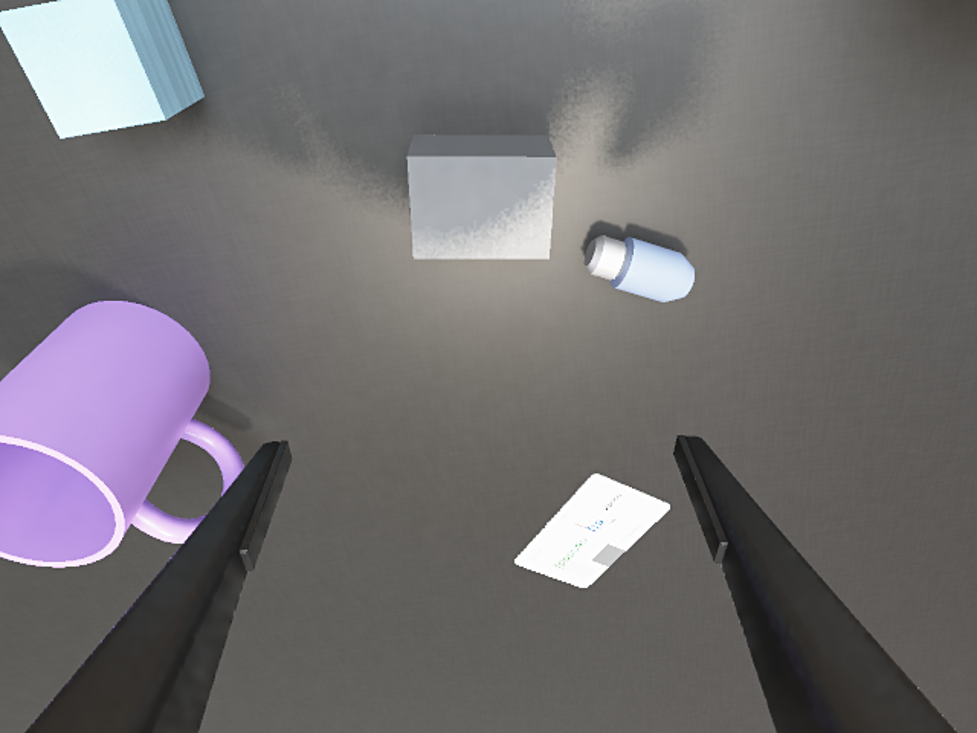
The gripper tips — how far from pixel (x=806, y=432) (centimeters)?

23.8 cm.

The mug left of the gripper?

Yes.

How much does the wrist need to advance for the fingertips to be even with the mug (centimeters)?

5.6 cm.

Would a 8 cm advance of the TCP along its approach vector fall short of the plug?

Yes.

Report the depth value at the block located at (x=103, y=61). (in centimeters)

18.7 cm.

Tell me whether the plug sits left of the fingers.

No.

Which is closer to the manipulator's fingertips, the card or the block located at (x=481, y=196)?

The block.

